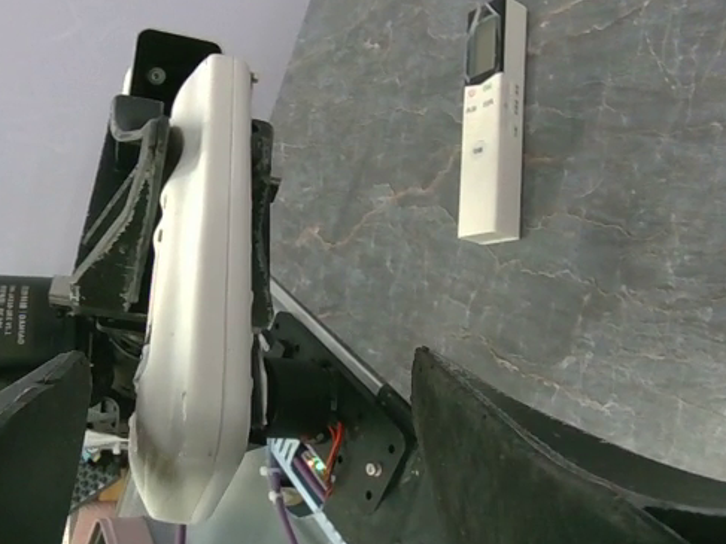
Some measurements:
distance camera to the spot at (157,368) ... 12.9 centimetres
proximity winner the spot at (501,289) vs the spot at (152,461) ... the spot at (152,461)
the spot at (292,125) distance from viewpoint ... 63.5 centimetres
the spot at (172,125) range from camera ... 17.0 centimetres
